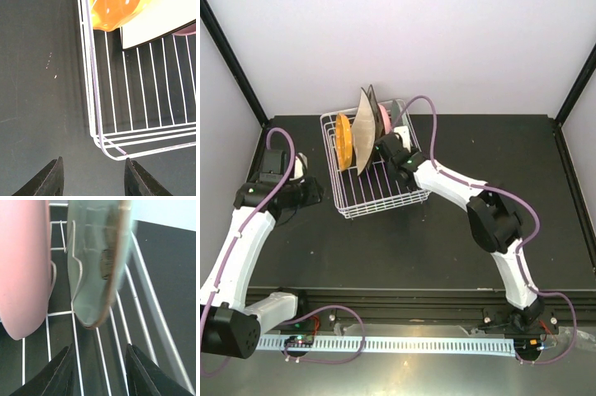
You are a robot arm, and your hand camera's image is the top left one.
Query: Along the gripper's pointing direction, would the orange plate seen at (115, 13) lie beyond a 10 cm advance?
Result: yes
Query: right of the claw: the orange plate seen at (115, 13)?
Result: yes
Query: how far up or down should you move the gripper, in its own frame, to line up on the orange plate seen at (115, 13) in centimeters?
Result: up: 8.5 cm
